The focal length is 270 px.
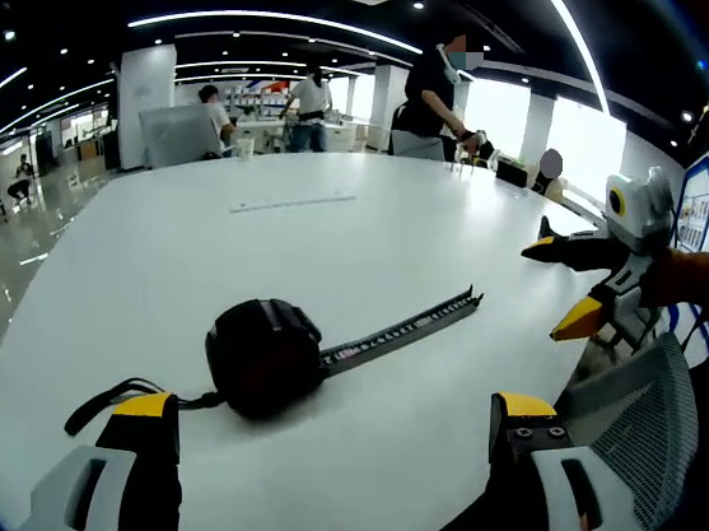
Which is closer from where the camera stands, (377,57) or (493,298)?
(493,298)

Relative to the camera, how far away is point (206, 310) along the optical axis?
0.281 m

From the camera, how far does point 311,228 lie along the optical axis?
0.490 metres

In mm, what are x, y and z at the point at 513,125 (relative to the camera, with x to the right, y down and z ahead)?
(3181, -2788, 4131)

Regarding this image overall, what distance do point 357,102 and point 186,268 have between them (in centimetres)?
670.8

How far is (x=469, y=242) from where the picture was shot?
0.548 m

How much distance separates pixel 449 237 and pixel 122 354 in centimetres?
59.8

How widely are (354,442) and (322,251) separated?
0.978 feet

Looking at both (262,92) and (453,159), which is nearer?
(453,159)

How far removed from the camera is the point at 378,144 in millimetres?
5598

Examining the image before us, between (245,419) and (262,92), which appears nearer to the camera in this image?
(245,419)

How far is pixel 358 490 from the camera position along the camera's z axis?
0.484 ft

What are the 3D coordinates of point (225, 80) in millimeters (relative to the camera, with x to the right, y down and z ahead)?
(-3093, -4581, 4905)

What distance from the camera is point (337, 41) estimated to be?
387.8 centimetres

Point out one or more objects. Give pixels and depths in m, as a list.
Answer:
- case [261,355]: 0.155 m

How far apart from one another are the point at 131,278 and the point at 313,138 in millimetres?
3027

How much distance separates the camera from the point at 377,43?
4007 mm

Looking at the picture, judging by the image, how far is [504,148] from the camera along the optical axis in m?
4.491
